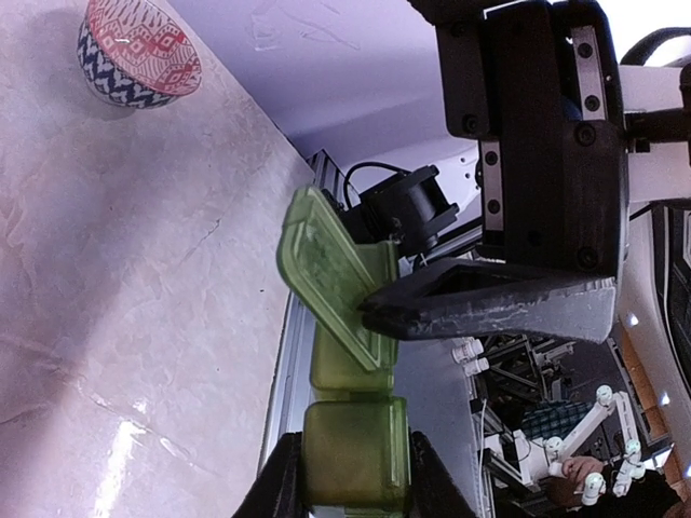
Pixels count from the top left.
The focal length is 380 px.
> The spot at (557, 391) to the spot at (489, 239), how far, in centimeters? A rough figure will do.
340 cm
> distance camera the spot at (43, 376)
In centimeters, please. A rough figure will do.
14 cm
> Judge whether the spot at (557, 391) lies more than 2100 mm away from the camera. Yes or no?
yes
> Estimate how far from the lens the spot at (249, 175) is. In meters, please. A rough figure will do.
0.39 m
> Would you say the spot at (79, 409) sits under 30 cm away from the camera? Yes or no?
yes
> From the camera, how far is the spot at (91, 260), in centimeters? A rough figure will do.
19 cm
